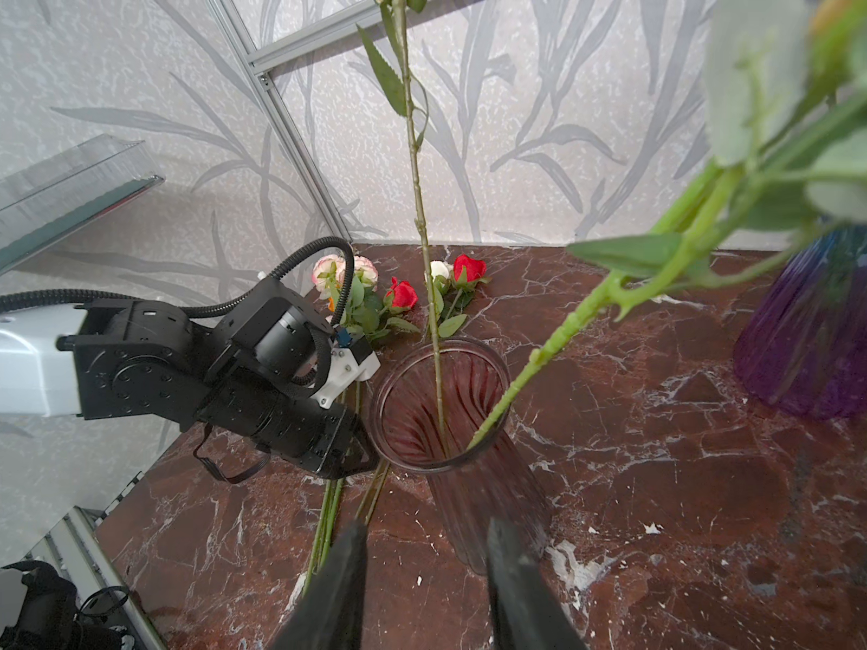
Question: How far do I shift left or right to line up with the vase @ <820, 344>?
Answer: Right by 13.4 inches.

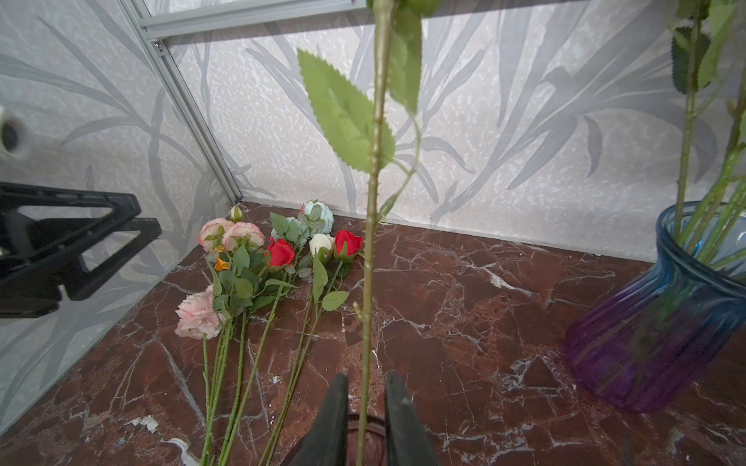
Question: How far do I shift left or right to line up with the leaf @ <335, 298>?
Answer: Left by 1.7 inches.

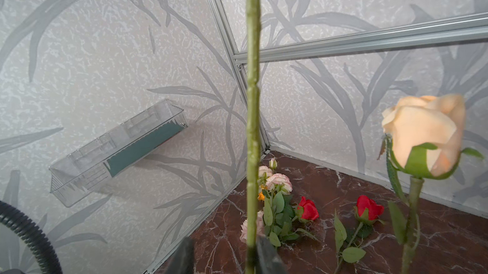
Question: How far do I shift left or right to line up with the long stem @ <418, 182>?
Answer: Right by 5.9 inches.

